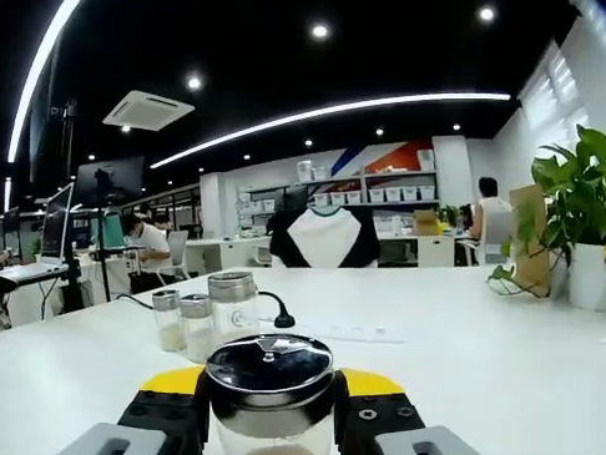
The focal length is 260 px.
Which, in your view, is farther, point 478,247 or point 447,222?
point 447,222

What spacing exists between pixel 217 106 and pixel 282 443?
406.8 centimetres

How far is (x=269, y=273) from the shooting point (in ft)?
3.27

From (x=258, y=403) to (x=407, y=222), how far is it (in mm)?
3294

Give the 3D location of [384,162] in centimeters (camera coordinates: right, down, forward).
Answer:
(166.4, -132.3, 505.3)

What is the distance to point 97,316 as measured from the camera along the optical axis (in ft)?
1.49

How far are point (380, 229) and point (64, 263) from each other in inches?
115.59

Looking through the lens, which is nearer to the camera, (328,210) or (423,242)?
(328,210)

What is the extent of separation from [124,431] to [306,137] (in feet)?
18.58

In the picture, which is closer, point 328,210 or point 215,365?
point 215,365

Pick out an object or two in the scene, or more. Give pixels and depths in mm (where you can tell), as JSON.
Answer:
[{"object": "glass seasoning bottle", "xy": [269, 448]}, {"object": "white table", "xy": [474, 364], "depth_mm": 241}]

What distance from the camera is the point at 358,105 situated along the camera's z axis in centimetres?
334.7

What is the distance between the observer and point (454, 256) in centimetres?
234.8

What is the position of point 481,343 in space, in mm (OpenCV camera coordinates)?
(265, 156, 288)

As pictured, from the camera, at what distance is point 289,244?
1.15 m

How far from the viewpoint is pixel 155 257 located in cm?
215.3

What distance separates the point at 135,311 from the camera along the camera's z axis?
20.45 inches

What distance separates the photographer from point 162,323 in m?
0.33
